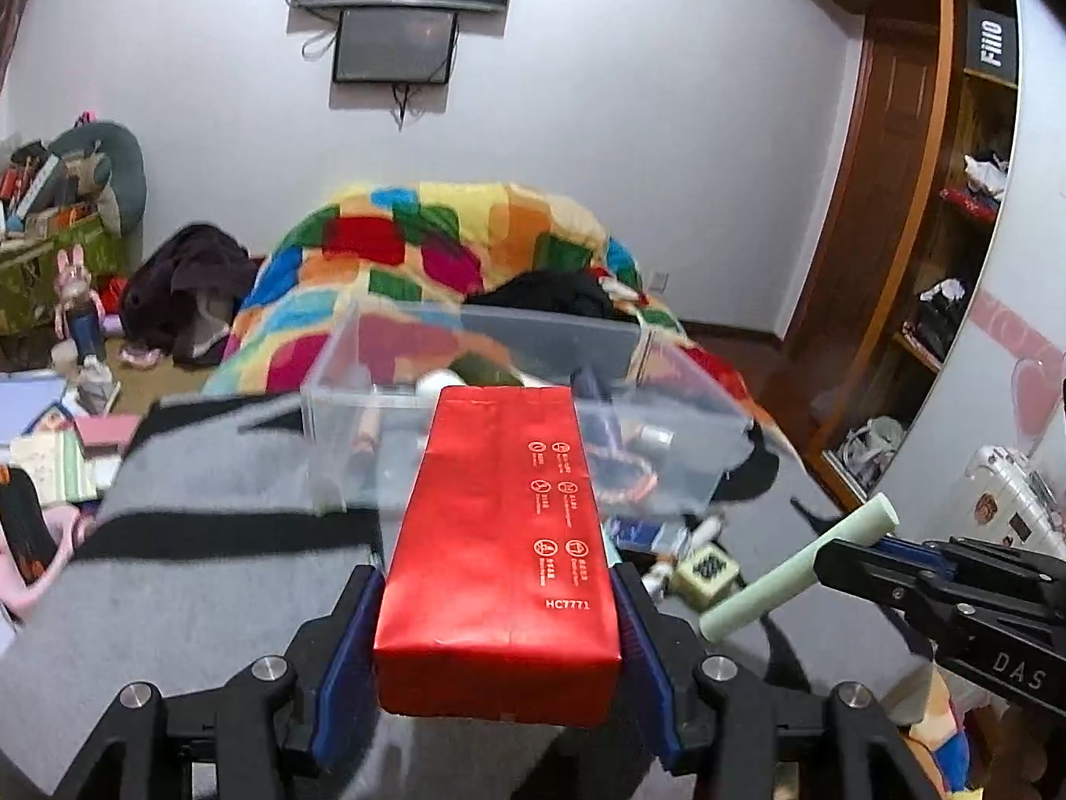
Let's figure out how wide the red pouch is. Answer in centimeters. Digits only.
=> 5.0
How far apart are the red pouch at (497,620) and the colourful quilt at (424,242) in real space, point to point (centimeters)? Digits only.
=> 89.8
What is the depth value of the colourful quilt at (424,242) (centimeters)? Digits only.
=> 86.4
